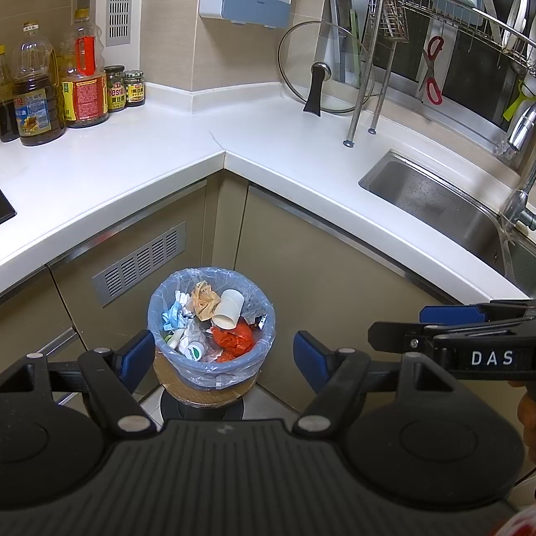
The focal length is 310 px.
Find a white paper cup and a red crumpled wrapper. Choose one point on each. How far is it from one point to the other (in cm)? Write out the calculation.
White paper cup: pixel (229, 308), depth ~ 59.9 cm
Red crumpled wrapper: pixel (235, 339), depth ~ 56.0 cm
Offset across the image ~ 5.4 cm
Depth offset = 59.9 - 56.0 = 3.9 cm
Total distance = sqrt(offset across the image**2 + depth offset**2) = sqrt(5.4**2 + 3.9**2) = 6.7 cm
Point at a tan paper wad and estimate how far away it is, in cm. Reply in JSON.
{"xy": [204, 300], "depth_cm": 60.7}
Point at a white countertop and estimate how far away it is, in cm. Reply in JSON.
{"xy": [134, 165], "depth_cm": 50.8}
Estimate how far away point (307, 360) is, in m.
0.12
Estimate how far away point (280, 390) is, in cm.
98.7
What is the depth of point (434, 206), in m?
0.63
